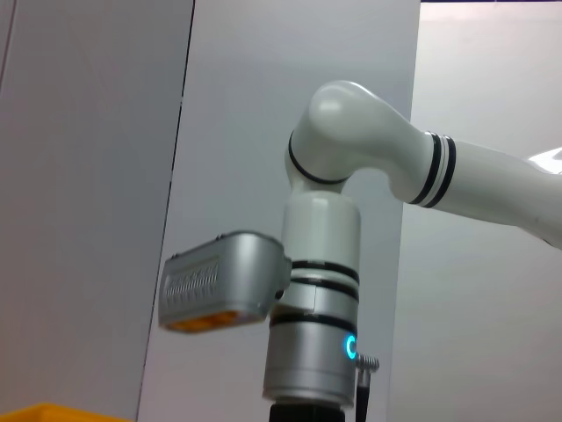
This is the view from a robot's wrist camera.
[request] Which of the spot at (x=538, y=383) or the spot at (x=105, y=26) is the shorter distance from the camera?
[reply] spot at (x=105, y=26)
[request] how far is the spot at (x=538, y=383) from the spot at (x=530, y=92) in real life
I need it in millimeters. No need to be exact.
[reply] 1212
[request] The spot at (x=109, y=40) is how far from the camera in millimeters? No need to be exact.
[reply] 731
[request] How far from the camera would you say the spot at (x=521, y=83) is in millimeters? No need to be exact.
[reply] 2258
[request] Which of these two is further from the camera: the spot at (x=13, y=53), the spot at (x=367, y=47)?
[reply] spot at (x=367, y=47)
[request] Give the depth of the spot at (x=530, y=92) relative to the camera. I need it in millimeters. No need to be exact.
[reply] 2248
